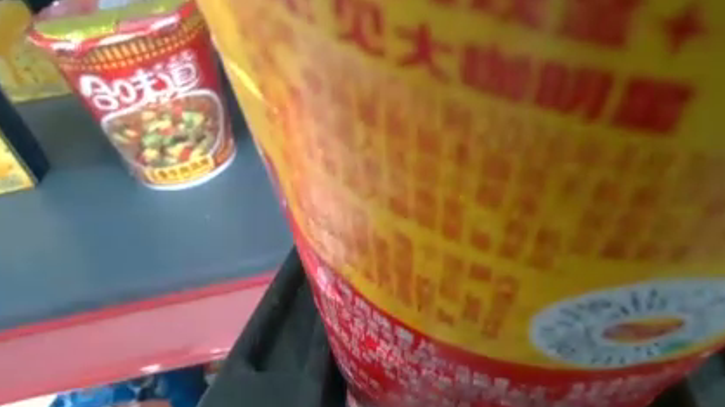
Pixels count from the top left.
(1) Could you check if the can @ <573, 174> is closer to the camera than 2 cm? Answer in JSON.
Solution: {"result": false}
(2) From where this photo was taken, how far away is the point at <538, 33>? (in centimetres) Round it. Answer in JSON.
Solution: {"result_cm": 3}
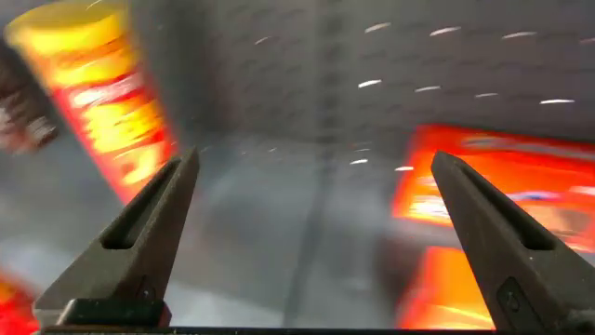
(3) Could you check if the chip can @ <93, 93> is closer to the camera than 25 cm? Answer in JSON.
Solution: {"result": true}
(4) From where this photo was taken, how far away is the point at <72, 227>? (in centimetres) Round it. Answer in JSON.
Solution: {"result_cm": 34}
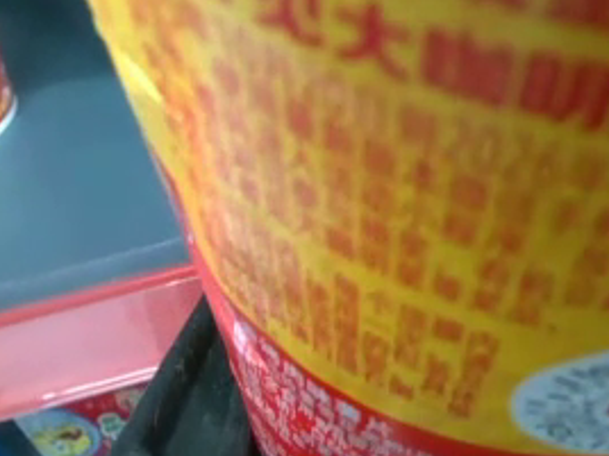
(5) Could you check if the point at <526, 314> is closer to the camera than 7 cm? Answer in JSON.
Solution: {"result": true}
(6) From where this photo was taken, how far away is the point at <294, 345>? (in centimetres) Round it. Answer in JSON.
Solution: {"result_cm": 6}
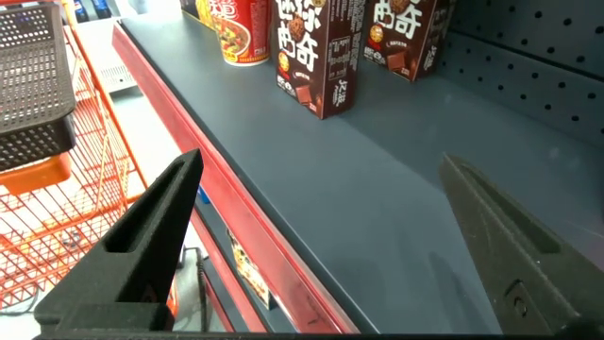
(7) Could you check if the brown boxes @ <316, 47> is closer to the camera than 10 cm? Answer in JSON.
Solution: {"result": false}
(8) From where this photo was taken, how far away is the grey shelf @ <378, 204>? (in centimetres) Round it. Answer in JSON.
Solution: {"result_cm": 25}
